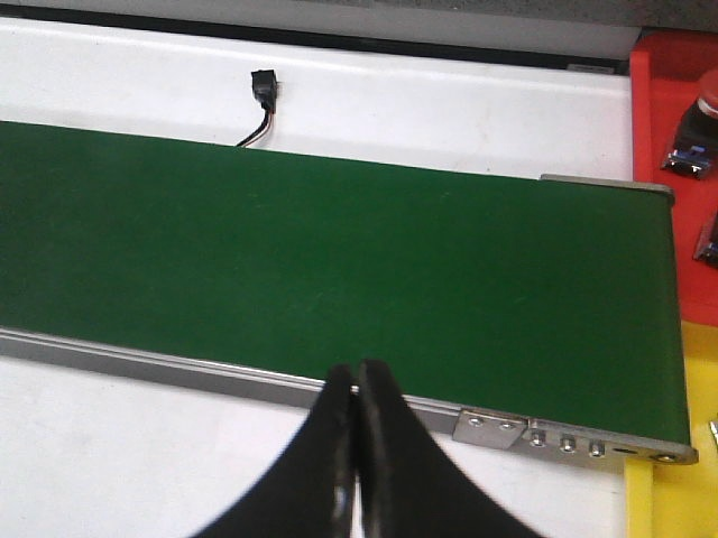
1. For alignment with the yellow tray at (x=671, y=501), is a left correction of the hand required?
No
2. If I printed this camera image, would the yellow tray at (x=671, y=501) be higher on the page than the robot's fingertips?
No
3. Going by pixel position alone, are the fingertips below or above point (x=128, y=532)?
Above
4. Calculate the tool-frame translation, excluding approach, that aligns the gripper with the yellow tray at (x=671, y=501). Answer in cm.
Right 17.5 centimetres, down 17.1 centimetres
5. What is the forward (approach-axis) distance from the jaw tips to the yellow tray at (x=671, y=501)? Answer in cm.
~15.0 centimetres
